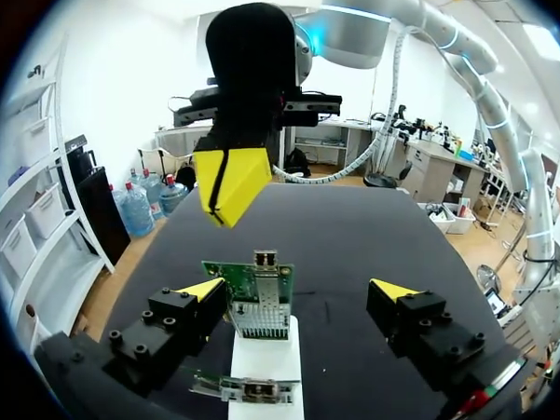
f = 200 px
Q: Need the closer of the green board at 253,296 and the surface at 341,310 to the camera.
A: The green board at 253,296 is in front.
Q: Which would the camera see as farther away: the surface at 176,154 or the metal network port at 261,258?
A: The surface at 176,154, I'd say.
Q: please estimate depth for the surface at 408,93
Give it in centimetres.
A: I'd say 200.3 cm.
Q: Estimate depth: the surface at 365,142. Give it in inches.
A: Maybe 99.0 in.
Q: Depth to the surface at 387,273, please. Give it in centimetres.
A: It's about 29.5 cm away.
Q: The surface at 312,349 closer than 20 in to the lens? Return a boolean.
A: true
